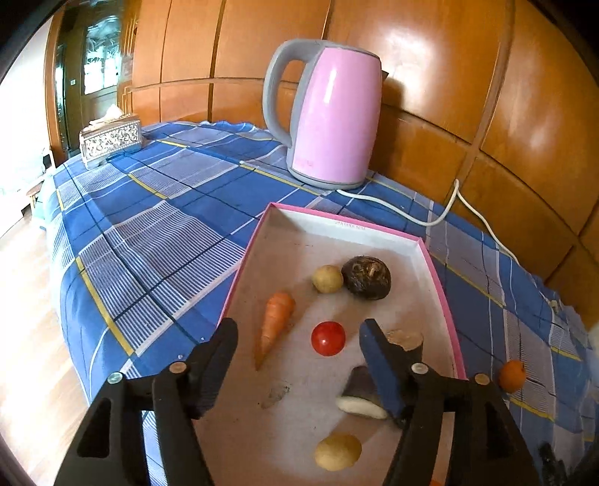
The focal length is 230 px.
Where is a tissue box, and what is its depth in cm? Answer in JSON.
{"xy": [117, 139], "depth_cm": 36.6}
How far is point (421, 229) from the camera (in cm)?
32.9
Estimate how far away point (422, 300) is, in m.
0.217
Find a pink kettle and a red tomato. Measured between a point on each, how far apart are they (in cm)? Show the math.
Pink kettle: at (329, 142), depth ~ 31.0 cm
Red tomato: at (327, 335), depth ~ 15.4 cm
Difference in the image plane ~ 23.0 cm
Depth difference = 31.0 - 15.4 = 15.6 cm
Total distance = sqrt(difference in the image plane**2 + depth difference**2) = sqrt(23.0**2 + 15.6**2) = 27.8 cm
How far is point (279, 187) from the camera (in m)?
0.343
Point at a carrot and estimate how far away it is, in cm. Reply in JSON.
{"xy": [281, 304], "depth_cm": 17.4}
